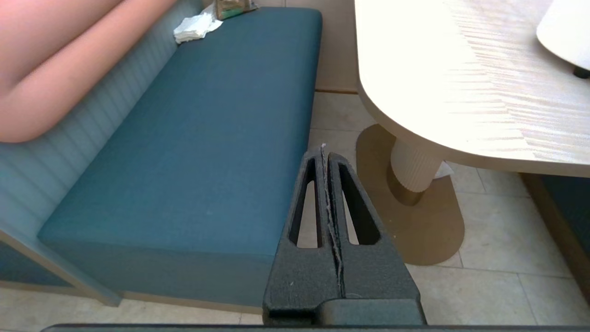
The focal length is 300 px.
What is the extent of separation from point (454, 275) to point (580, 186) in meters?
0.503

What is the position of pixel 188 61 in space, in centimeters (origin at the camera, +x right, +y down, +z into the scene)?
(-34.4, -35.8, 96.6)

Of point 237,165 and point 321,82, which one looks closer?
point 237,165

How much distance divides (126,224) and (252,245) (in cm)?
24.5

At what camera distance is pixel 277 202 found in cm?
60.7

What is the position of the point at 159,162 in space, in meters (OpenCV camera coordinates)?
(-0.305, -0.021, 0.670)

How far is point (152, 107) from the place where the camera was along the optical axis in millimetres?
806

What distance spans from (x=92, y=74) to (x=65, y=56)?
54 mm

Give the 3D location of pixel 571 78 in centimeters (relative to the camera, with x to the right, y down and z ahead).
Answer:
(39.7, -13.3, 41.8)

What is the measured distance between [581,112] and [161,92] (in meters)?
0.899

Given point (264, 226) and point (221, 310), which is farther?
point (221, 310)

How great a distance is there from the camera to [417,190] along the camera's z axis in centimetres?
106.6

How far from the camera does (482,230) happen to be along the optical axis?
1.075m

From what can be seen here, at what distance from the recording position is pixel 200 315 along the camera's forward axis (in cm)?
86.5

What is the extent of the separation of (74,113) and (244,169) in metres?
0.373

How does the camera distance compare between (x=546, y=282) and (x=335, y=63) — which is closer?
(x=546, y=282)

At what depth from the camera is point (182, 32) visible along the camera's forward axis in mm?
1060

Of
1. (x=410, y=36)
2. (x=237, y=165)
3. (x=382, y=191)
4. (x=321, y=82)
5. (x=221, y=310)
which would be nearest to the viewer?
(x=410, y=36)

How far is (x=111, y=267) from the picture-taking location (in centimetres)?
64.5

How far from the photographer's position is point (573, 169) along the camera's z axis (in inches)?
12.35

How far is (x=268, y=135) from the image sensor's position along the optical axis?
727 millimetres

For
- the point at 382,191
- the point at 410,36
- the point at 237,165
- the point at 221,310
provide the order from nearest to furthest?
the point at 410,36 < the point at 237,165 < the point at 221,310 < the point at 382,191

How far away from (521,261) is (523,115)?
88.9cm
